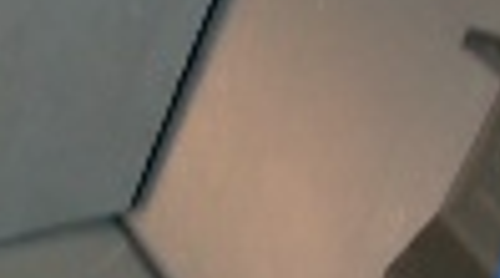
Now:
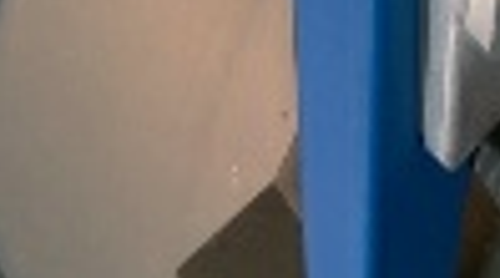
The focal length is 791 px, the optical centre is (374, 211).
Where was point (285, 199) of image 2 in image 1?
[447, 223]
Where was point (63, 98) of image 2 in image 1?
[251, 170]
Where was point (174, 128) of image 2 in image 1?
[350, 184]
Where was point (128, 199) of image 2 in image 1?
[310, 238]
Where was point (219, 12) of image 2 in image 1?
[388, 103]
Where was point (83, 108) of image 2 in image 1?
[270, 176]
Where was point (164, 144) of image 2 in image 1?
[342, 195]
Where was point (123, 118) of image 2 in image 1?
[306, 180]
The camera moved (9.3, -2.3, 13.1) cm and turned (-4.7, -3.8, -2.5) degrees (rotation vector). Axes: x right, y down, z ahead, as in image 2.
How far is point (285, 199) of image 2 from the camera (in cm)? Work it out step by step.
Match in image 1: (447, 223)
Lens distortion: small
Without the rotation = (447, 223) rotated by (4.7, 3.8, 2.5) degrees = (501, 162)
Parallax in x = 501 - 285 = 216 px
Pixels from centre = 501 - 374 = 127 px
Depth = (focal length · move right - pixels from centre · move ahead) / parallax = (791 · 9.3 - 127 · 13.1) / 216 = (7356.3 - 1663.7) / 216 = 5692.6 / 216 = 26.4 cm
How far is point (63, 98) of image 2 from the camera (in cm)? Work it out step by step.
Match in image 1: (251, 170)
Lens distortion: small, but non-square pixels can throw off triangulation
Estimated depth ≈ 33.6 cm
